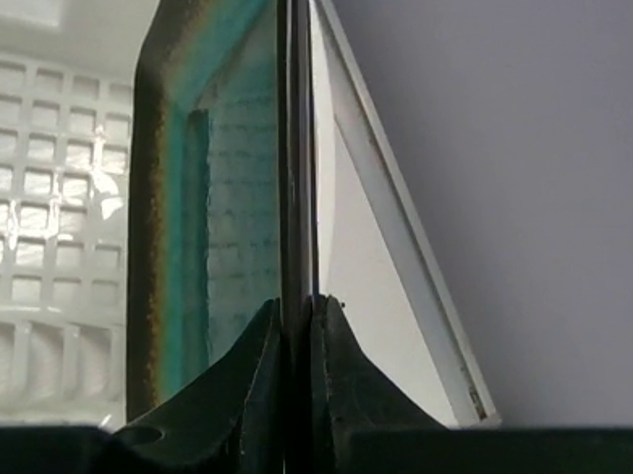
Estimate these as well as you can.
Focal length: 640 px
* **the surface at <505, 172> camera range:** 44.6 cm
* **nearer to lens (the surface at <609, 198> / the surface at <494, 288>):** the surface at <609, 198>
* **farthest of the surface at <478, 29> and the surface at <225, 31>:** the surface at <478, 29>
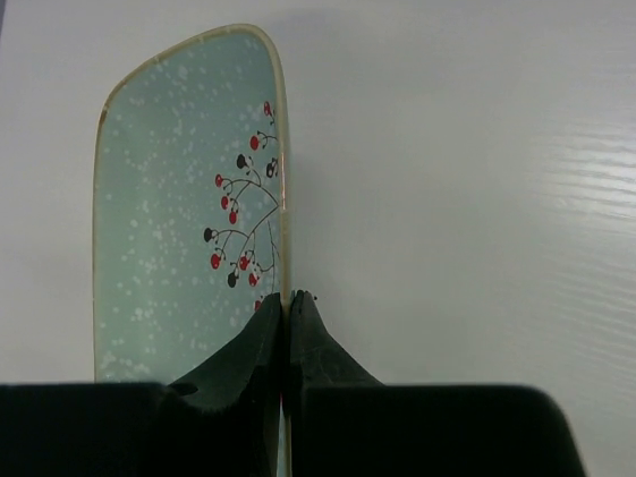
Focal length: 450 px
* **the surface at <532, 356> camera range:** 19.3 cm
